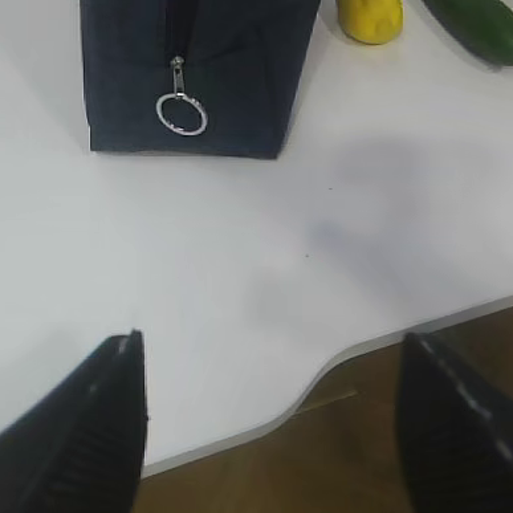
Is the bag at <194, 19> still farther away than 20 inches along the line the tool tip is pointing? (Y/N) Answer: N
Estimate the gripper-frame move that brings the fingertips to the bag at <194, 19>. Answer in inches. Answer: left: 1.6 inches / up: 1.6 inches / forward: 10.8 inches
